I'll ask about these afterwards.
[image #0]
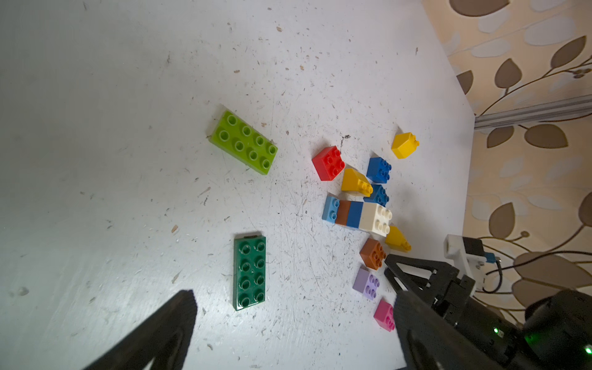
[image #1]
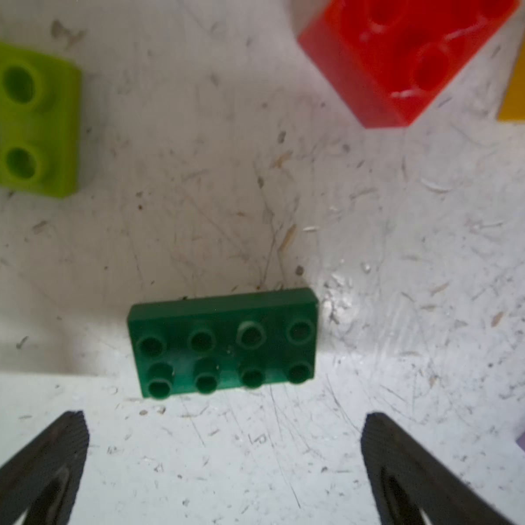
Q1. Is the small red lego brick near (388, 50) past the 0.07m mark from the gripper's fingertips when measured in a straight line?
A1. yes

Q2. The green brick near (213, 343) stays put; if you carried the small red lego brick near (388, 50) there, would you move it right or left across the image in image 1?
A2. left

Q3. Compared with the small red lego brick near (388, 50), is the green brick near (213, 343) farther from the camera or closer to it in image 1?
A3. farther

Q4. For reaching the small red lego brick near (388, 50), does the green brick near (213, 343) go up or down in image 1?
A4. up

